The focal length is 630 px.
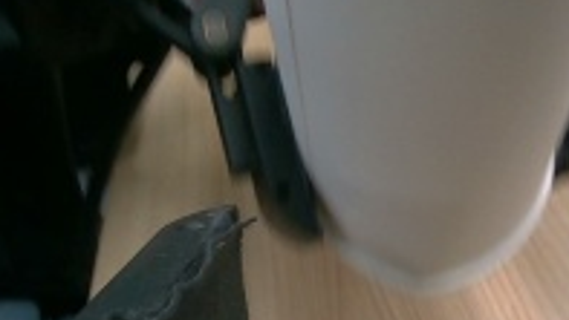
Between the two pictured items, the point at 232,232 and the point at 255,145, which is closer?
the point at 232,232

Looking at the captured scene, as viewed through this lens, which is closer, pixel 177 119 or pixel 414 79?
pixel 414 79

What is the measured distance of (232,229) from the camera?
9.5 cm

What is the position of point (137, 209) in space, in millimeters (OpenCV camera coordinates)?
(-79, 28, 364)

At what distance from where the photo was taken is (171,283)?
0.252 feet

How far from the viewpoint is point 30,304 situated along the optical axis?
35.1 cm

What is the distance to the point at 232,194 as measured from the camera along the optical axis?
0.348 metres

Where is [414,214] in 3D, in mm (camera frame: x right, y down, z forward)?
(23, 10, 107)

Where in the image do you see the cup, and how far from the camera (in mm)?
(437, 53), 78 mm

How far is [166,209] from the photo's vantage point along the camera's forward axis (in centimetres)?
35.6

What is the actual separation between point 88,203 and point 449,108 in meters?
0.359

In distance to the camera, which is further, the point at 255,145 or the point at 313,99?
the point at 255,145

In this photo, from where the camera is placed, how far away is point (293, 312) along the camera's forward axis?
26.9 centimetres

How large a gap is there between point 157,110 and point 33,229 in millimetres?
112

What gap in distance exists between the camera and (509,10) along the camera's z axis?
0.072 meters

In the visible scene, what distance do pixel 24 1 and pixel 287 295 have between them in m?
0.174

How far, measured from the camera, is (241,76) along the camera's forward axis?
5.27 inches

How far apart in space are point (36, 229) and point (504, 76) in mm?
344
